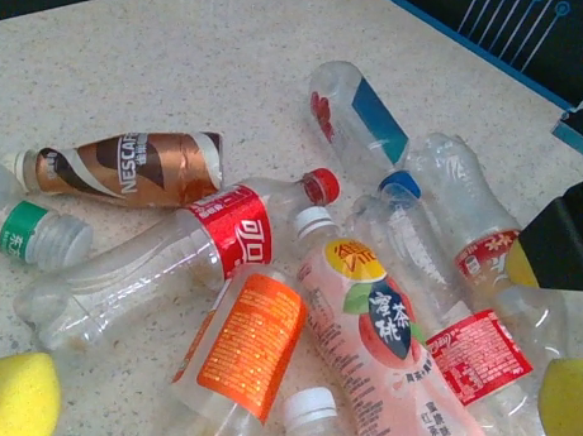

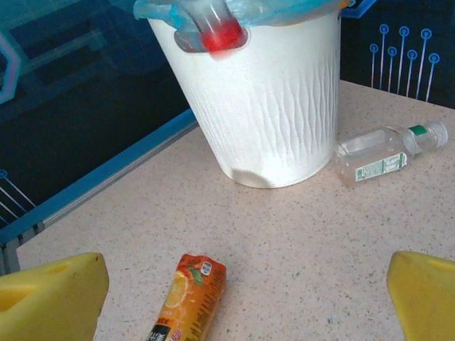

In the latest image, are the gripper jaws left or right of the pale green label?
left
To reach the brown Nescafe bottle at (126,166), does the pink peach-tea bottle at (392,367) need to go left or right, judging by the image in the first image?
left
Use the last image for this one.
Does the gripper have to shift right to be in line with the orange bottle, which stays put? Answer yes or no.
no
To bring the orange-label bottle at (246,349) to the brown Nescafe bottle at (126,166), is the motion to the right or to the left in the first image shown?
left
